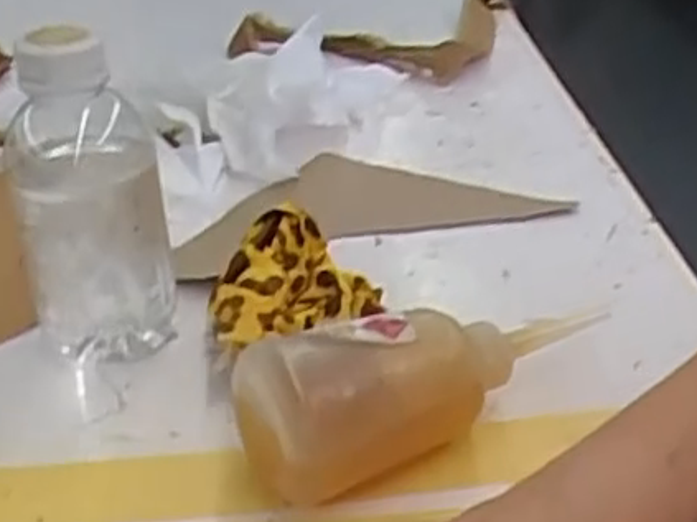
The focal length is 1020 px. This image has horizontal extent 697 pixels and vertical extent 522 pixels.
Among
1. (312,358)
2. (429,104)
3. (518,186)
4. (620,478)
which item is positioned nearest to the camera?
(620,478)

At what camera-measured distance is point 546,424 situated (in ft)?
1.475

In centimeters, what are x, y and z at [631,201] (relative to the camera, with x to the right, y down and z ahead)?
(17.3, -3.6, 62.7)

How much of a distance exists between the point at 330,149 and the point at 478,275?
7.38 inches

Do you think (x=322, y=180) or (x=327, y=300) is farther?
(x=322, y=180)

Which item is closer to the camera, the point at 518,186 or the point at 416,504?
the point at 416,504

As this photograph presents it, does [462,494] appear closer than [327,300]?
Yes

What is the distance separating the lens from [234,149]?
2.284ft

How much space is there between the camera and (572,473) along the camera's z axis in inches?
11.54

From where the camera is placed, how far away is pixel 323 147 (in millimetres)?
706

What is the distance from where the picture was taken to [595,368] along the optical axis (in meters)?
0.477

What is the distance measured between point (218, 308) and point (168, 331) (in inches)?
2.35

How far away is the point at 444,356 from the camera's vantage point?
1.380 ft

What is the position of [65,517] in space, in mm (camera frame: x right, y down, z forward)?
(-115, 104, 414)

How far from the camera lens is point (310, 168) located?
0.689 meters

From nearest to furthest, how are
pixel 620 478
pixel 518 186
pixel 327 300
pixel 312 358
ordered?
pixel 620 478
pixel 312 358
pixel 327 300
pixel 518 186

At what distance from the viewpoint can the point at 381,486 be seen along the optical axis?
41.0 centimetres

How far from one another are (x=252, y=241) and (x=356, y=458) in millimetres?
128

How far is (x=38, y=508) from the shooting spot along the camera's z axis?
418 millimetres

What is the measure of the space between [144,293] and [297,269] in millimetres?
75

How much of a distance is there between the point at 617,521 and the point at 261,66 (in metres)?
0.534

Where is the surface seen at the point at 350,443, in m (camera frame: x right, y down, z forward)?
(0.001, 0.071, 0.400)
